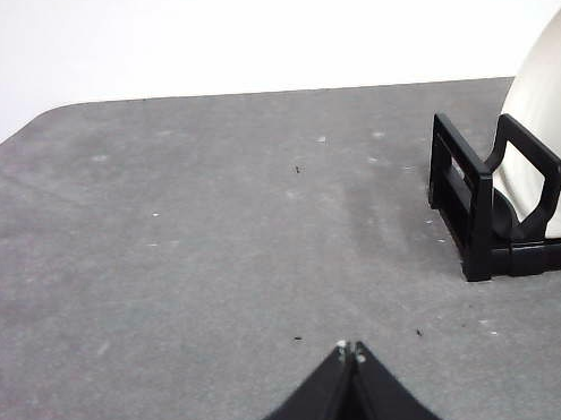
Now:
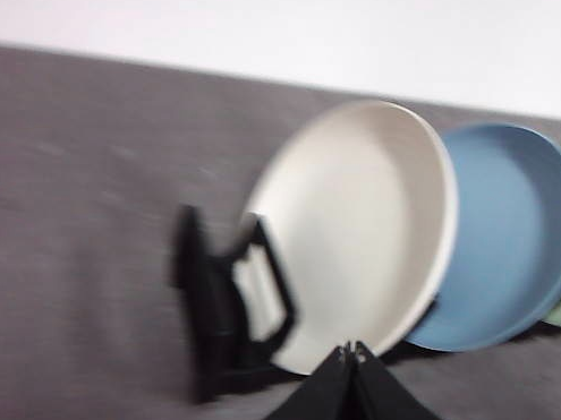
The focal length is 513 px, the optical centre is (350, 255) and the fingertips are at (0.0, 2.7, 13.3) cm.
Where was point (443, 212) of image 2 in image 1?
out of view
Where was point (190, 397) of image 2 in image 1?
[462, 277]
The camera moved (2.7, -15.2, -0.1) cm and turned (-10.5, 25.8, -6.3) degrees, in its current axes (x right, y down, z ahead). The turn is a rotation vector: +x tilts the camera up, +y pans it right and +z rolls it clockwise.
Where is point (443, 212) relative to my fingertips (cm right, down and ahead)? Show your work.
In image 1: out of view, so can't triangulate
Depth ~ 32.0 cm
Right of the camera = (x - centre x) * depth / focal length = (443 - 350) * 32.0 / 513 = 5.8 cm
Down from the camera = (y - centre y) * depth / focal length = (212 - 255) * 32.0 / 513 = -2.7 cm
Offset = (right, down, depth) - fingertips = (5.8, -2.7, 32.0) - (0.0, 2.7, 13.3) = (5.8, -5.4, 18.7) cm
If I closed now, would that point be between the fingertips? no
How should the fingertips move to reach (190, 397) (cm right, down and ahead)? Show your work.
In image 1: (462, 277)
Lens distortion: small
With the camera's turn undone = (462, 277) rotated by (10.5, -25.8, 6.3) degrees = (229, 180)
Parallax in y = 180 - 397 = -217 px
Pixels from centre = 180 - 255 = -75 px
Depth = (focal length * move down - pixels from centre * move ahead) / parallax = (513 * (-15.2) - (-75) * (-0.1)) / (-217) = (-7797.6 - 7.5) / (-217) = -7805.1 / (-217) = 36.0 cm
Right of the camera = (x - centre x) * depth / focal length = (190 - 350) * 36.0 / 513 = -11.2 cm
Down from the camera = (y - centre y) * depth / focal length = (397 - 255) * 36.0 / 513 = 10.0 cm
Offset = (right, down, depth) - fingertips = (-11.2, 10.0, 36.0) - (0.0, 2.7, 13.3) = (-11.2, 7.3, 22.7) cm
If I closed now, would that point be between the fingertips? no
